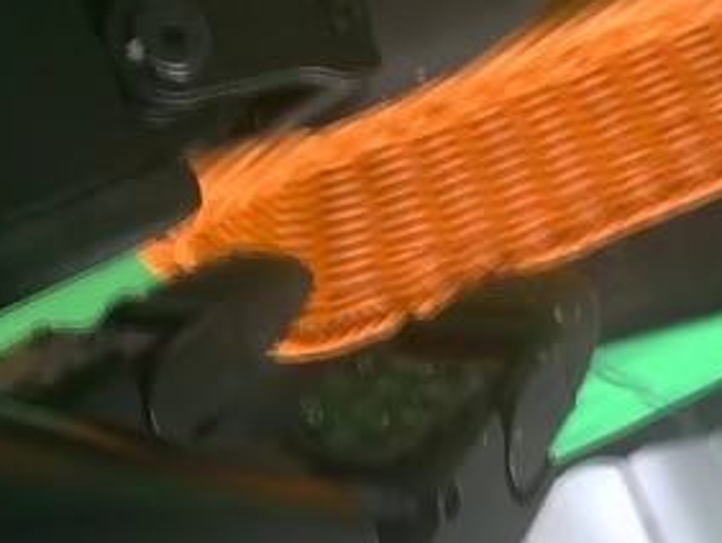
The surface at (643, 510) and the surface at (103, 208) differ in depth, and the closer of them is the surface at (103, 208).
Taking depth into account, the surface at (331, 65) and the surface at (103, 208) are 24 millimeters apart.
Looking through the camera, the surface at (116, 172) is about 80 millimeters away.
The depth of the surface at (331, 65) is 89 millimeters.
Of the surface at (720, 508) and the surface at (221, 178), the one sitting further away is the surface at (720, 508).
The photo places the surface at (175, 203) at a depth of 84 millimeters.
In the real scene, the surface at (116, 172) and the surface at (720, 508) are separated by 1989 millimeters, point to point.
